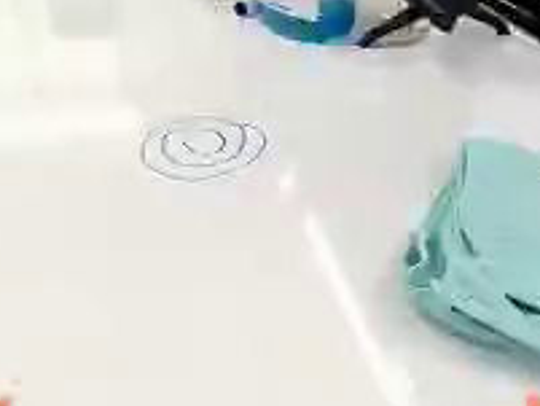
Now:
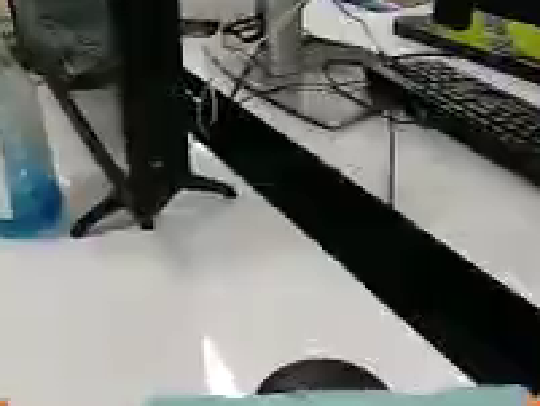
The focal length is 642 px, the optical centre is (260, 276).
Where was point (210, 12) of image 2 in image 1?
out of view
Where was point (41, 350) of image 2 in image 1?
[351, 112]
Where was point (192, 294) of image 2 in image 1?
[476, 93]
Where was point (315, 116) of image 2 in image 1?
out of view
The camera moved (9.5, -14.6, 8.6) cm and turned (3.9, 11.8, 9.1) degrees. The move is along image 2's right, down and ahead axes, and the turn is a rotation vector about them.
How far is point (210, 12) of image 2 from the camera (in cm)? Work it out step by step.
In image 1: out of view, so can't triangulate
Depth ~ 105.3 cm
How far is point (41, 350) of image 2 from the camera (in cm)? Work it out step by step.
In image 1: (351, 112)
Lens distortion: small
Corrected for the turn = (351, 112) rotated by (-3.9, -11.8, -9.1) degrees = (195, 157)
Parallax in y = 157 - 350 = -193 px
Pixels from centre = 157 - 276 = -119 px
Depth = (focal length * move down - pixels from centre * move ahead) / parallax = (642 * (-14.6) - (-119) * 8.6) / (-193) = (-9373.2 - (-1023.4)) / (-193) = -8349.8 / (-193) = 43.3 cm
